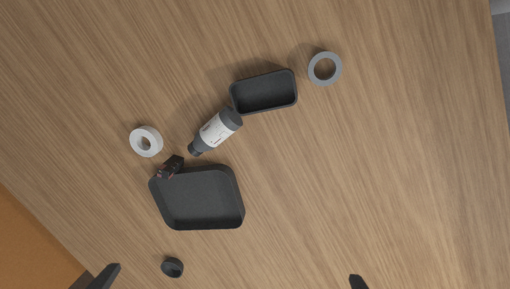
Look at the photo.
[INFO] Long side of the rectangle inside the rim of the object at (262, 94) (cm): 9.9 cm
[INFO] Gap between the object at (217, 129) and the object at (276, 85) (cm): 0.8 cm
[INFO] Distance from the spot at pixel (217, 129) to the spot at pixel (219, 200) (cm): 19.0 cm
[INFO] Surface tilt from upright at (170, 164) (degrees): 0°
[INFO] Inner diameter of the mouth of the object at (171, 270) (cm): 5.8 cm
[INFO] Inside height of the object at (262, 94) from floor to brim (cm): 2.4 cm
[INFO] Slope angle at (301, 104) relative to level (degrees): 0°
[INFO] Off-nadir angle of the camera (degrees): 26°
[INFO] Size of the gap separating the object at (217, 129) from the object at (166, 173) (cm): 4.6 cm
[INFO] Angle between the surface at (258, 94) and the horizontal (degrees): 0°
